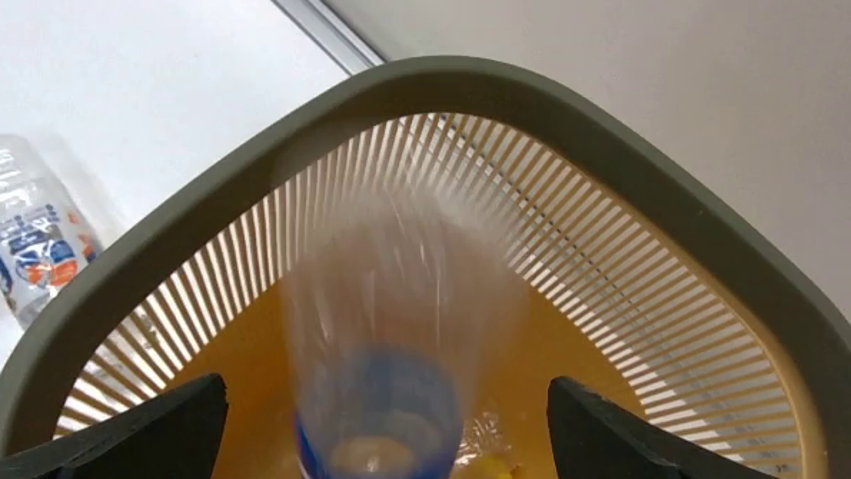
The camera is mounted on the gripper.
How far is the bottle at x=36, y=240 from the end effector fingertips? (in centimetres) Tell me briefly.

approx 35.8 cm

